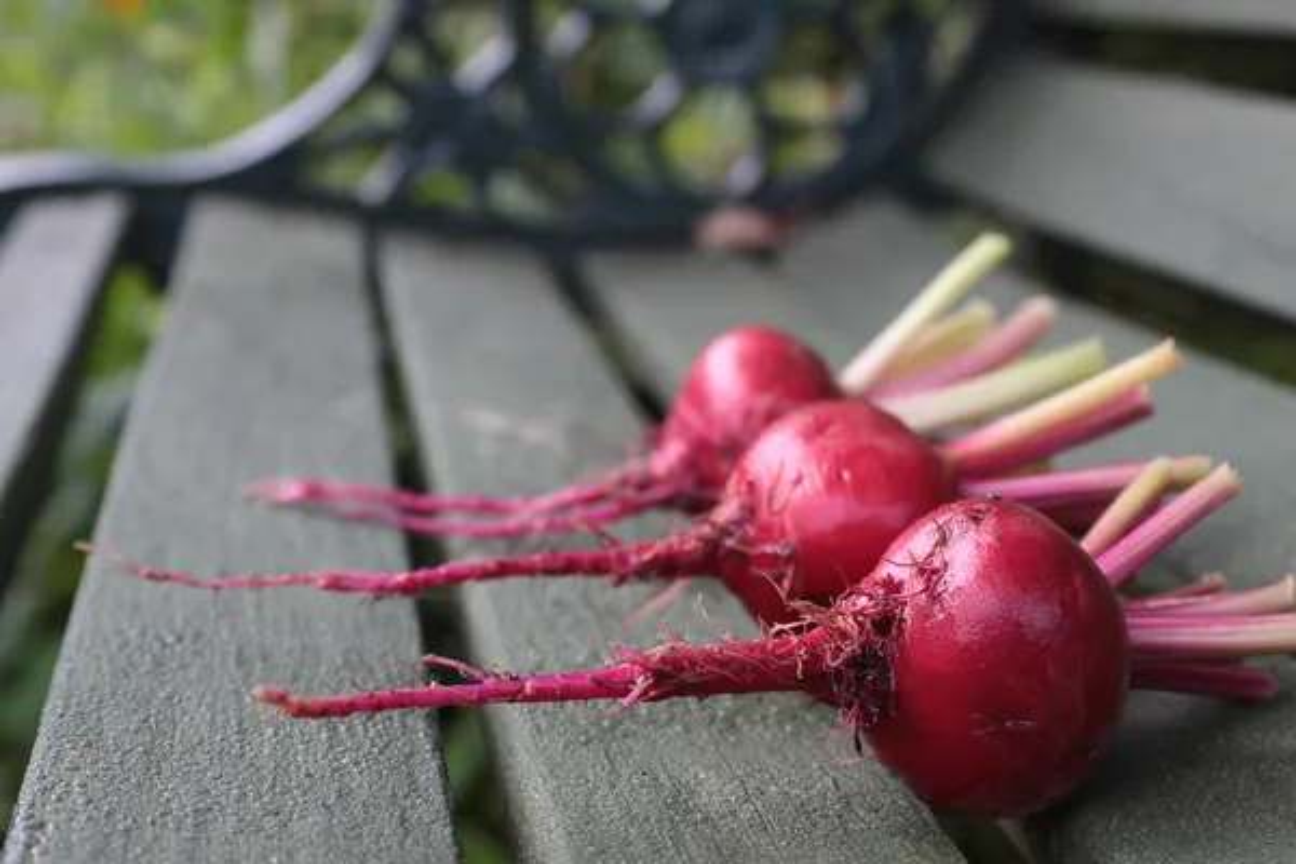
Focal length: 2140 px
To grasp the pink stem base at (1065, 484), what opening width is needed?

About 0.007 metres across.

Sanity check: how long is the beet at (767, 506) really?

I'd put the beet at (767, 506) at 0.205 metres.

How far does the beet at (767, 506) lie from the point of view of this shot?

Around 0.413 metres.

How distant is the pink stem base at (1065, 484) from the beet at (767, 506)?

0.062 metres

